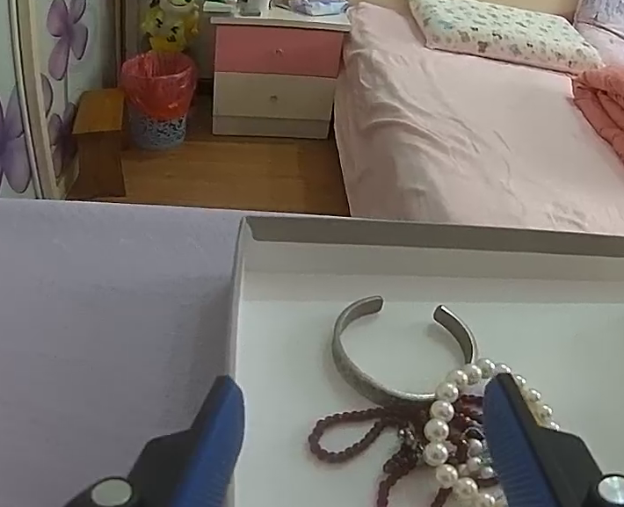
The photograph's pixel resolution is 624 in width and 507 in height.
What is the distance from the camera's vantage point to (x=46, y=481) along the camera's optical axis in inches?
7.05

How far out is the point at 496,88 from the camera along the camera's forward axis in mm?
1415

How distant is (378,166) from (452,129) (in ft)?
0.62

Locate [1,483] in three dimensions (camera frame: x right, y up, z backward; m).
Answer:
(-0.125, -0.089, -0.174)

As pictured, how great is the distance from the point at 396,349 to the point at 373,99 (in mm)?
1184

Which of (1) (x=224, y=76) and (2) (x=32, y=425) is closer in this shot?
(2) (x=32, y=425)

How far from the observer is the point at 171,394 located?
220 mm

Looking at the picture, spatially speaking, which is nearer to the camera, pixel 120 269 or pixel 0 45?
pixel 120 269

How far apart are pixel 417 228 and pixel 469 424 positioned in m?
0.11

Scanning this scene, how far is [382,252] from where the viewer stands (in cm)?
28.1

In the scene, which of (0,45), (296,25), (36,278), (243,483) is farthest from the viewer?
(296,25)

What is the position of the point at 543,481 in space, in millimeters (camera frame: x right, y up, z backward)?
(36, -37, -75)

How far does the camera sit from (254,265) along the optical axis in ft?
0.90

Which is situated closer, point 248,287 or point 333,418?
point 333,418

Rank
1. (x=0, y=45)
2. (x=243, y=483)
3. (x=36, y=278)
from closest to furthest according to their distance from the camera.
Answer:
(x=243, y=483) → (x=36, y=278) → (x=0, y=45)

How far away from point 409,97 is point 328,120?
0.66 metres

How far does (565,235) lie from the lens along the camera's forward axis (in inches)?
11.38

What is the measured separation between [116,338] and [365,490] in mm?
132

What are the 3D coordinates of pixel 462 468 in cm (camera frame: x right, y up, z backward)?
(5.8, -8.5, -19.4)

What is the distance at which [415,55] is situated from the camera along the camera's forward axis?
1.54 meters

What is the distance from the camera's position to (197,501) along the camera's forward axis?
82 mm

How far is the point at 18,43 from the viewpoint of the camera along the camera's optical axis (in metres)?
1.15

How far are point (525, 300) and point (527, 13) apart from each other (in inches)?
75.04
